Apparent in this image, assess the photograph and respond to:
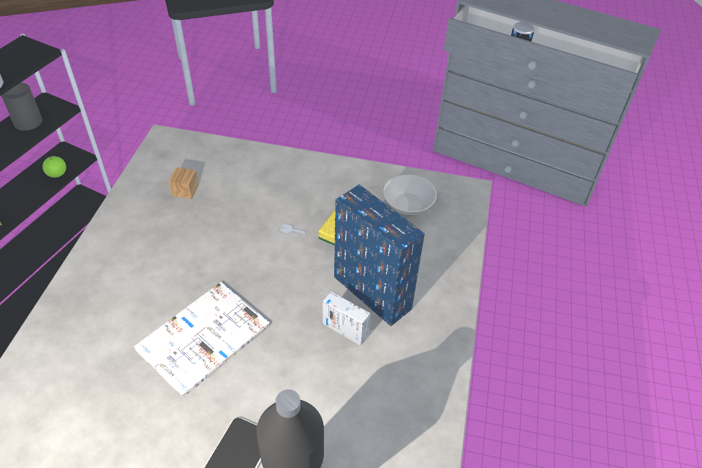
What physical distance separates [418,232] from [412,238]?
0.62 inches

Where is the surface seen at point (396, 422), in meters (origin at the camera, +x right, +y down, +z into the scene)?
(0.078, 0.320, 1.134)

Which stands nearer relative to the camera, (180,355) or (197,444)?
(197,444)

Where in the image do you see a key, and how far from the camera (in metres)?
(289, 229), 1.415 metres

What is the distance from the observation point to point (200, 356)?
1195 mm

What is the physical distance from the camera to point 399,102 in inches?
122.68

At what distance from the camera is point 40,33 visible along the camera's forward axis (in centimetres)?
340.7

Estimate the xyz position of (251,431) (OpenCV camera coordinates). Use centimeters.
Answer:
(-16.5, 32.8, 110.6)

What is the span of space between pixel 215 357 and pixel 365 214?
0.373 m

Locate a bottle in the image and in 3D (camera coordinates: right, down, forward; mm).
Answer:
[291, 433], at (-74, 249, 830)

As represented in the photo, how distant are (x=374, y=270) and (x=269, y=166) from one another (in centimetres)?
47.4

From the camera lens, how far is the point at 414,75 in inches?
128.34

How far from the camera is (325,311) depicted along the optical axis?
122.6 centimetres

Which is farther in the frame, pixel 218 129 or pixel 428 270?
pixel 218 129

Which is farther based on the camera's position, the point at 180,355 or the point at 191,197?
the point at 191,197

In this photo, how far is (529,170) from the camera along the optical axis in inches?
106.17

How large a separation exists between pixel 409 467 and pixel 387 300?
293mm

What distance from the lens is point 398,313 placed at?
1252 mm

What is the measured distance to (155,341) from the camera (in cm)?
121.4
